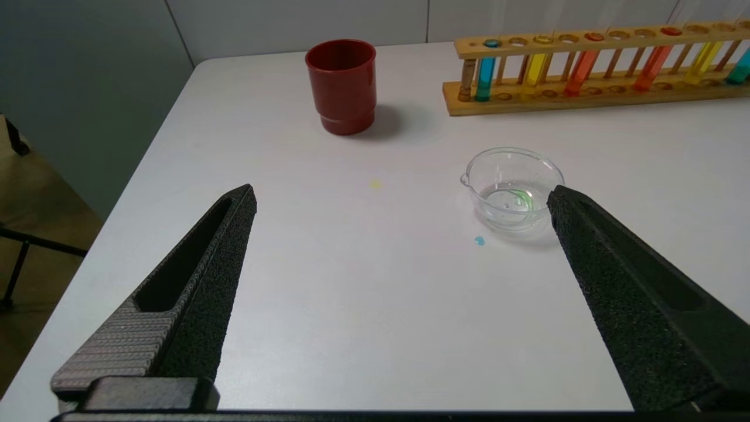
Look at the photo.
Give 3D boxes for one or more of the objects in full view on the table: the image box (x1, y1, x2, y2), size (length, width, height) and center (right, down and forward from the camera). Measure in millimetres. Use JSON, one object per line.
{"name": "clear glass bowl", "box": [461, 147, 564, 232], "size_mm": [93, 82, 35], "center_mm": [136, -19, 373]}

